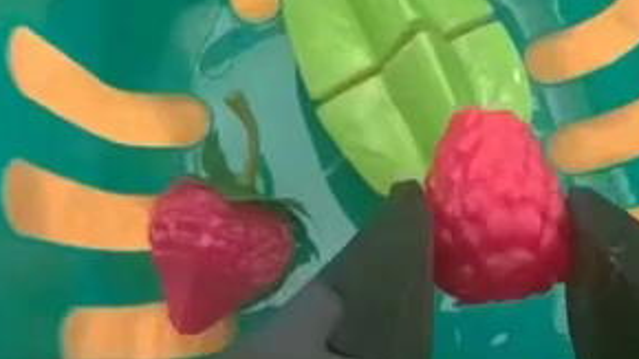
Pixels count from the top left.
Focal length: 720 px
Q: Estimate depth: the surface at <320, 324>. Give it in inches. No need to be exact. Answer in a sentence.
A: Looking through the camera, the surface at <320, 324> is about 3 in away.
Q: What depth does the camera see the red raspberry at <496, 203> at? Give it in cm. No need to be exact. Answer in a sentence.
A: Measured from the camera, the red raspberry at <496, 203> is 10 cm away.
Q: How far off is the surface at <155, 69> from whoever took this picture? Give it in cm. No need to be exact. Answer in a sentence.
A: Looking through the camera, the surface at <155, 69> is about 18 cm away.
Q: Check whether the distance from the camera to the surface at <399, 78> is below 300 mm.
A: yes
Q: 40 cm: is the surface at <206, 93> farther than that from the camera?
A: no
